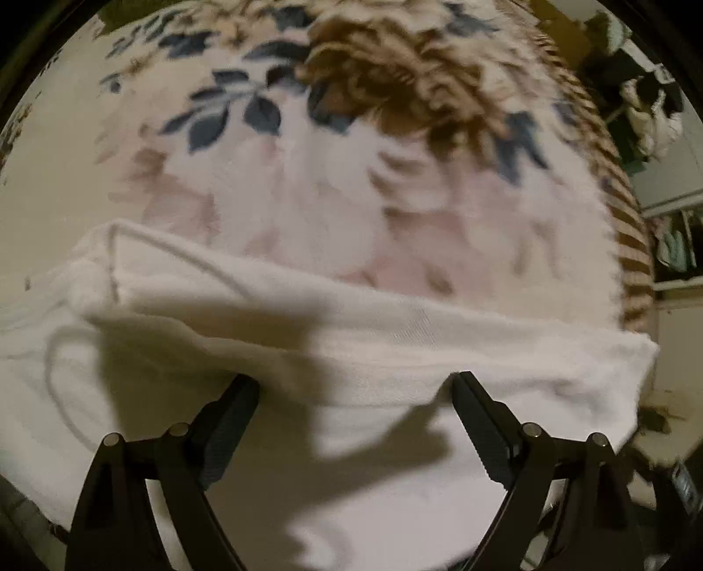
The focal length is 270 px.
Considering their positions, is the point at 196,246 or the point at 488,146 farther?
the point at 488,146

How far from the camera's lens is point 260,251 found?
102mm

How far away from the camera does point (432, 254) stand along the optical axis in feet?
0.38

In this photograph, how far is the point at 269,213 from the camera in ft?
0.34

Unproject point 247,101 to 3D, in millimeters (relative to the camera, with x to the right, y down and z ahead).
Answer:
(-54, -100, 102)

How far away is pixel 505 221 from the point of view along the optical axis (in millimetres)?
127

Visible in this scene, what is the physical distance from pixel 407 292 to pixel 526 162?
13.0cm

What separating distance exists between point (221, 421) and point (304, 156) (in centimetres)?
11.0

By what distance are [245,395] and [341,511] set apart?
3.42 inches

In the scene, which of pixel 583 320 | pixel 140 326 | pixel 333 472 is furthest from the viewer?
pixel 583 320

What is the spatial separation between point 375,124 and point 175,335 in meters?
0.13

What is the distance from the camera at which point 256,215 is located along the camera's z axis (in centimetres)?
10.2

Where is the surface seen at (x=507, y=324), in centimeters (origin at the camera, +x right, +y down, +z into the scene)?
(7.4, 1.2, 11.5)

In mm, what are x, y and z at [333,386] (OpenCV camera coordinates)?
(-8, 34, 102)

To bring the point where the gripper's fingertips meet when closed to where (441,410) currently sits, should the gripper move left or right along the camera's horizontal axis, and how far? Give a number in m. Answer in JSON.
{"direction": "right", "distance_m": 0.043}

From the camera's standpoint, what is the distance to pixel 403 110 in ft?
0.38

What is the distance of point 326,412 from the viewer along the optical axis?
0.11m

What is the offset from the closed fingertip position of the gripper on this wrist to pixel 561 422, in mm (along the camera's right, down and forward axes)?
(149, 54, 6)

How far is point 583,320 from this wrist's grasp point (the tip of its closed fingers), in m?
0.16

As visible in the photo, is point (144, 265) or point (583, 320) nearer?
point (144, 265)

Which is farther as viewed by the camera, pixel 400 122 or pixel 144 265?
pixel 400 122

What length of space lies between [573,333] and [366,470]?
151mm

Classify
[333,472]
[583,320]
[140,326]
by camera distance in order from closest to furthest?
1. [140,326]
2. [333,472]
3. [583,320]

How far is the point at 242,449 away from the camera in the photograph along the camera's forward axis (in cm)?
10.1

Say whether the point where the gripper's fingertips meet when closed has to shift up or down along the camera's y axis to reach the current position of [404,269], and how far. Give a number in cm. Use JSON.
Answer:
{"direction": "up", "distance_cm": 4.7}

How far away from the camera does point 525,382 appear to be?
12.2cm

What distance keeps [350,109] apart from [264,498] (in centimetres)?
19.9
